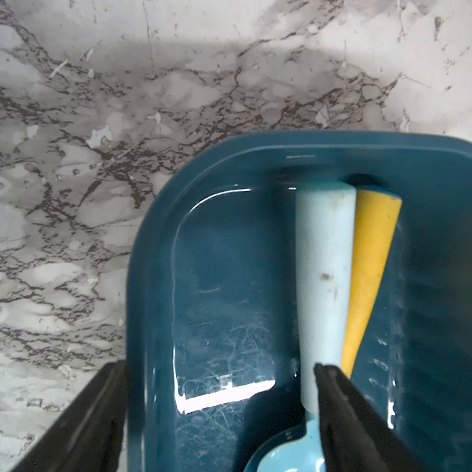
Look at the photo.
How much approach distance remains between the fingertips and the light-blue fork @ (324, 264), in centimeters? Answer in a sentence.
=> The approach-axis offset between the TCP and the light-blue fork @ (324, 264) is 6 centimeters.
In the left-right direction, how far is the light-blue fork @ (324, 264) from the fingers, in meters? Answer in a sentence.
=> The lateral move that lines the hand up with the light-blue fork @ (324, 264) is 0.05 meters right.
